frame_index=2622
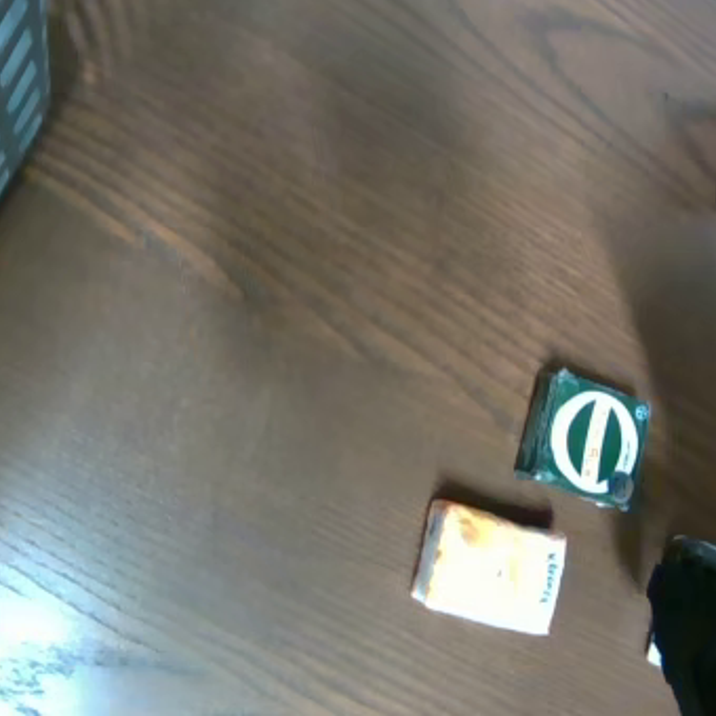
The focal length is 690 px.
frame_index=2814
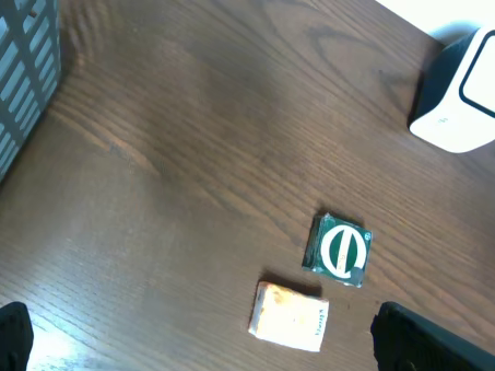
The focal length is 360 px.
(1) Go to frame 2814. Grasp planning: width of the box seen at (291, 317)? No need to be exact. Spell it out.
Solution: Three inches
